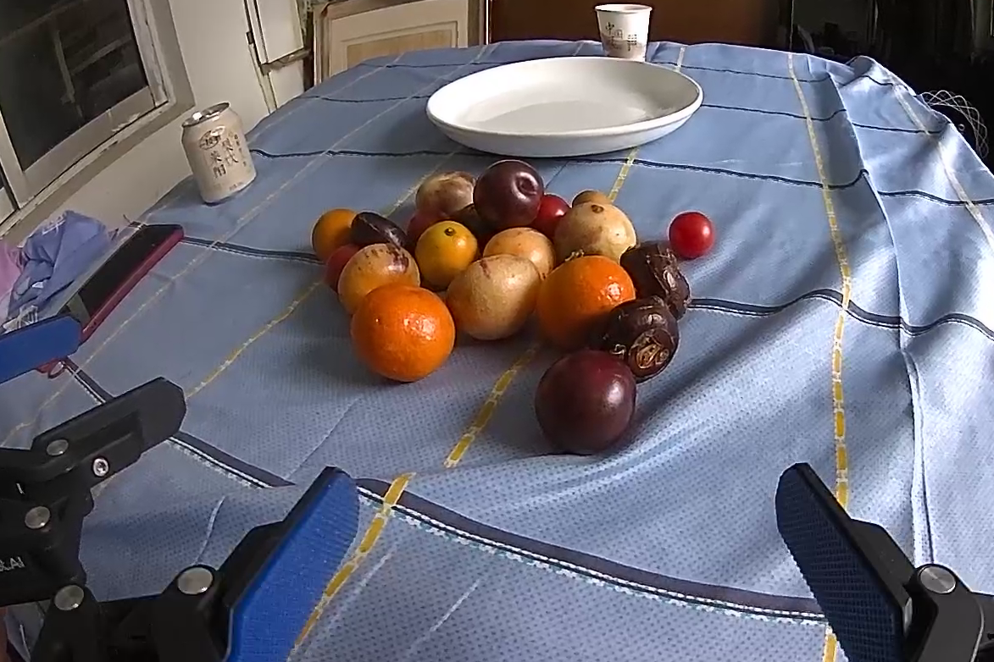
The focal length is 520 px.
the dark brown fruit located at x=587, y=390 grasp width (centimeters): 4
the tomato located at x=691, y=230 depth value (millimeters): 291
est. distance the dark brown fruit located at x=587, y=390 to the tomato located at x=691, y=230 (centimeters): 14
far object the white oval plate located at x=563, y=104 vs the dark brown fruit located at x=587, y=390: white oval plate
